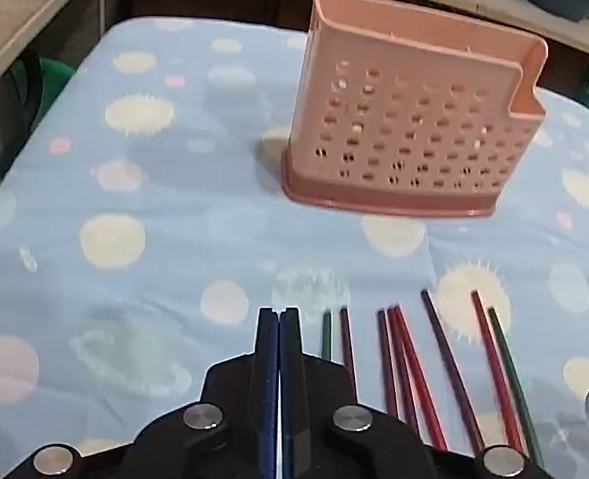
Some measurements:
closest between the point at <551, 180> and the point at <326, 46>: The point at <326, 46>
the point at <559, 132> distance to camera: 52.4 cm
the point at <180, 307> distance from lens: 29.0 cm
the point at <326, 46> to the point at <551, 180> dist: 30.9 cm
the point at <353, 363> depth value: 28.4 cm
distance from camera to the point at <517, 417>: 27.7 cm
the point at <94, 371> depth from viewpoint: 25.1 cm
